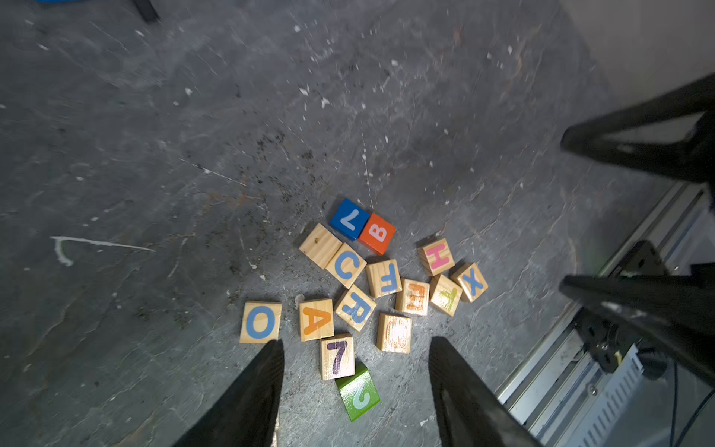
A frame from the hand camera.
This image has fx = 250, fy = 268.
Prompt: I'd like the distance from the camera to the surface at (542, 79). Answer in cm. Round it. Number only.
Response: 39

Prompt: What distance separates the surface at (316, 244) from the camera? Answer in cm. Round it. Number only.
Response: 23

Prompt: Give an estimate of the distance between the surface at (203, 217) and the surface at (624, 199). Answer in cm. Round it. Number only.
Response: 58

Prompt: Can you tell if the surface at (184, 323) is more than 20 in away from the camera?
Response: No.

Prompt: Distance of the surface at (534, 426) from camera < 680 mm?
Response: Yes.

